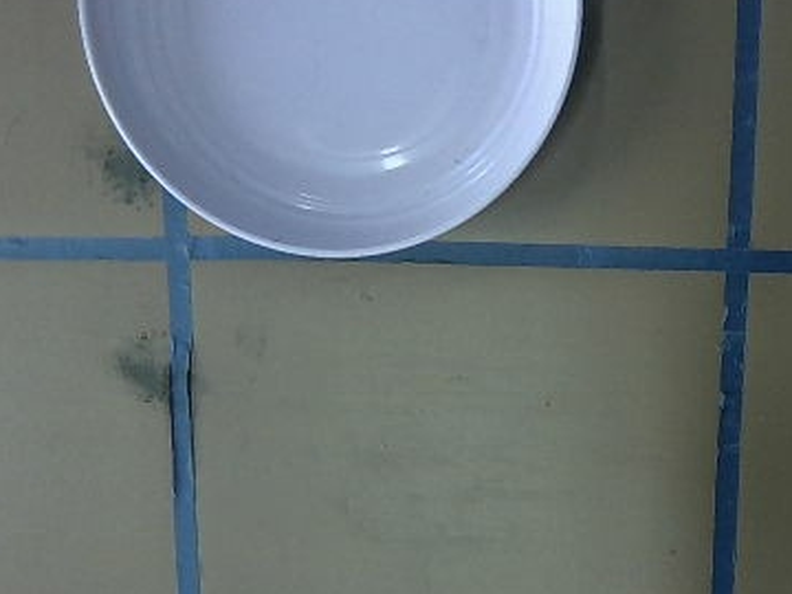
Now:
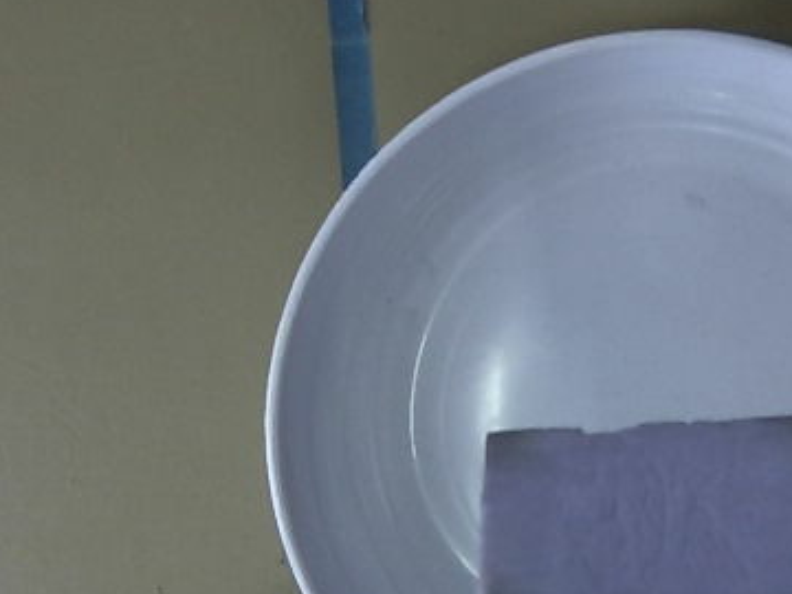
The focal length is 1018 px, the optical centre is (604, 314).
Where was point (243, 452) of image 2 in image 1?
[77, 17]
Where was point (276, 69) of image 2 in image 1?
out of view
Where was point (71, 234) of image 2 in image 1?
out of view
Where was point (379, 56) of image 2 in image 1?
out of view
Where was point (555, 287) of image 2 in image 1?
out of view
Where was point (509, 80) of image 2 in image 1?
out of view
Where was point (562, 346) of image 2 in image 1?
out of view
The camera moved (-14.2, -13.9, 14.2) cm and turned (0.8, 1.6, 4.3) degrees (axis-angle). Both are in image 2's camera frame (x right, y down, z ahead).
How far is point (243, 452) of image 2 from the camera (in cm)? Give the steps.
In image 1: (77, 17)
Lens distortion: small
Without the rotation = (77, 17) rotated by (-0.8, -1.6, -4.3) degrees = (22, 70)
Disparity in y = 70 − 452 = -382 px
Pixels from centre = 70 − 314 = -244 px
Depth = (focal length × move down − pixels from centre × move ahead) / disparity = (1018 × (-13.9) − (-244) × 14.2) / (-382) = (-14150.2 − (-3464.8)) / (-382) = -10685.4 / (-382) = 28.0 cm
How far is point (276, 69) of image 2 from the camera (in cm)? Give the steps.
In image 1: out of view, so can't triangulate
Estimated depth ≈ 26.5 cm
